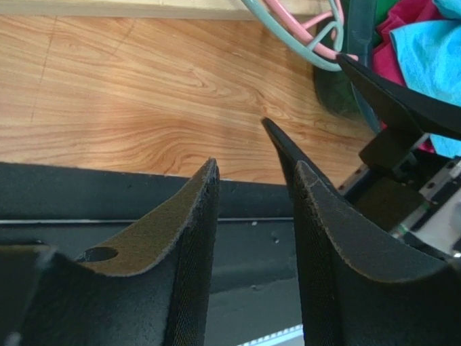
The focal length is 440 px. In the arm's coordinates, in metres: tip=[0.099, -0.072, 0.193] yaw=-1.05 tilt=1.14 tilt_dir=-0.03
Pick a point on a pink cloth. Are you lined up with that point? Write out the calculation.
Pink cloth: at (413, 9)
Going straight down, the gripper lands at: (27, 144)
Gap right in the image ≈ 0.354 m
Gap up in the image ≈ 0.137 m
Image right, in the arm's axes = (cos(yaw), sin(yaw)) = (cos(-1.05), sin(-1.05)) = (0.498, -0.867)
Image up, in the arm's axes = (-sin(yaw), cos(yaw)) = (0.867, 0.498)
Move = gap right * image right + gap up * image up = 0.354 * (0.498, -0.867) + 0.137 * (0.867, 0.498) = (0.295, -0.239) m
Goal = tip + move = (0.099, -0.072) + (0.295, -0.239) = (0.394, -0.311) m
Length of the move = sqrt(0.295^2 + (-0.239)^2) = 0.380 m
Lined up (within 0.02 m)? 0.380 >= 0.02, so no
